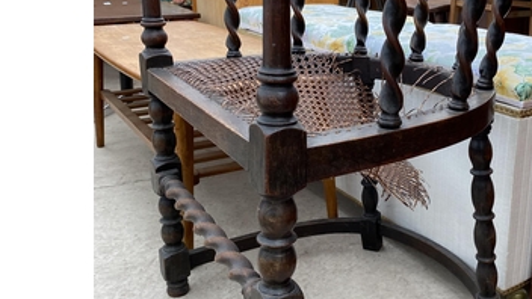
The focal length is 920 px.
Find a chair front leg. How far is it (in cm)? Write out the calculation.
Position in the image: (167, 204)
Endpoints: (157, 98), (177, 296)
Span in pixels = sqrt((177 - 157)**2 + (296 - 98)**2) = 199 px
Physical span ~ 38.4 cm
Depth = focal length * physical span / span in pixels = 920 * 38.4 / 199 = 177.5 cm
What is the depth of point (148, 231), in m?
2.080
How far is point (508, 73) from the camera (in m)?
1.666
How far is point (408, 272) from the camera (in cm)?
190.1
